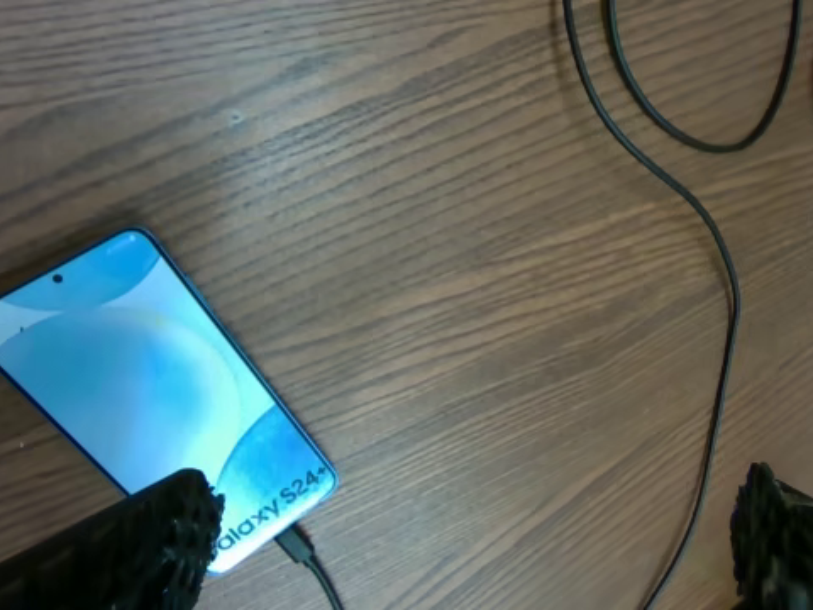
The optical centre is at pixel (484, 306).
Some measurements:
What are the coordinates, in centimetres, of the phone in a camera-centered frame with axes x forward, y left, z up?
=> (22.7, 15.7, -1.4)
